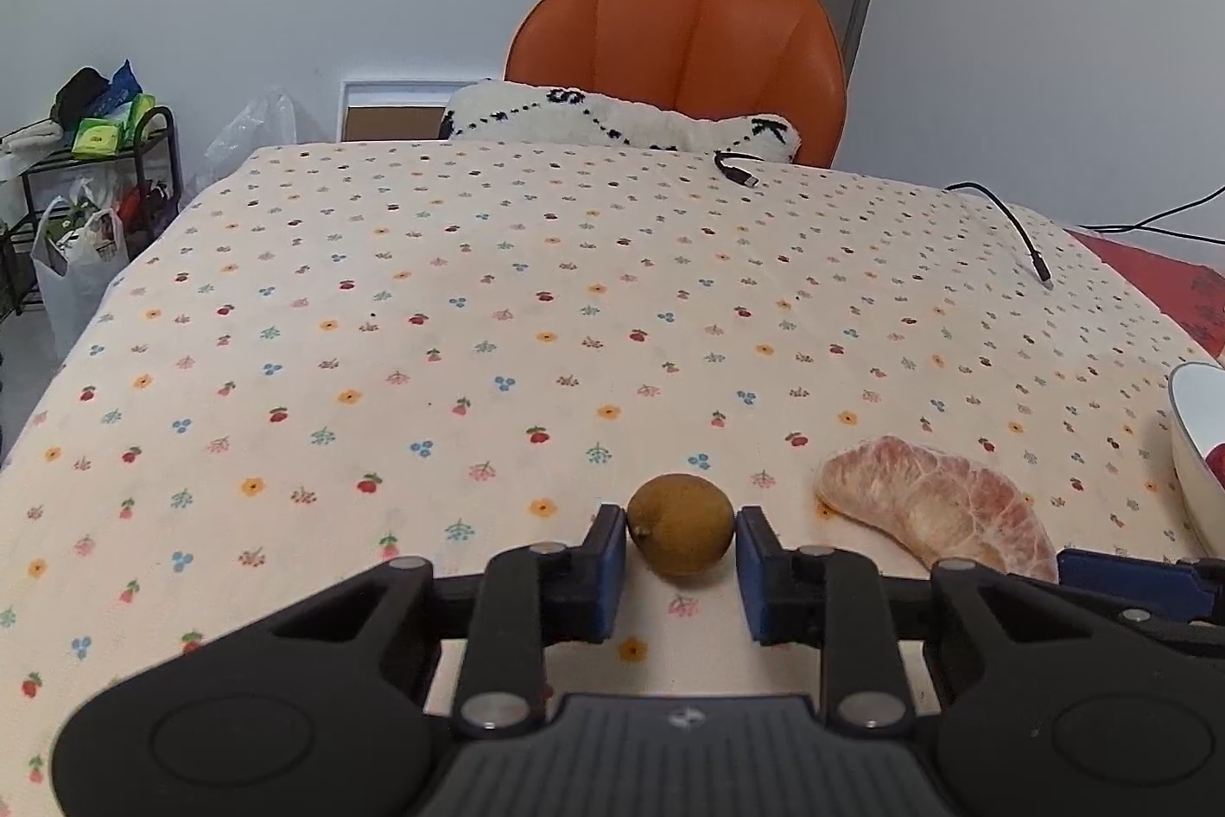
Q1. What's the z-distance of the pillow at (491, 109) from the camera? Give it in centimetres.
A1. 76.7 centimetres

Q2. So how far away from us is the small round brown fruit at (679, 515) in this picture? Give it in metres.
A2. 0.152 metres

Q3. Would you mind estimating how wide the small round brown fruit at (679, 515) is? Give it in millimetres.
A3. 25 millimetres

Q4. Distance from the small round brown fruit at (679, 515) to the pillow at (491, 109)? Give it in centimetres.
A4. 76.2 centimetres

